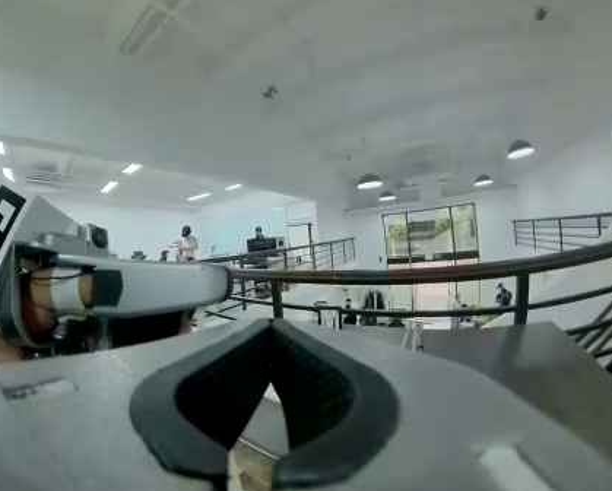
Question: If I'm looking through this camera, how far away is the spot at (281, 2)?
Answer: 139.6 centimetres

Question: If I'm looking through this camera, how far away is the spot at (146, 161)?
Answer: 194.6 centimetres

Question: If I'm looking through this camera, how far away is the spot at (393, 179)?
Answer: 585.2 centimetres

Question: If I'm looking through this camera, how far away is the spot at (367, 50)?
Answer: 222.0 centimetres

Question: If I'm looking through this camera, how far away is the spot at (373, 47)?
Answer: 217.4 centimetres

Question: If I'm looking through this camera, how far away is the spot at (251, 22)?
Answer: 157.2 centimetres

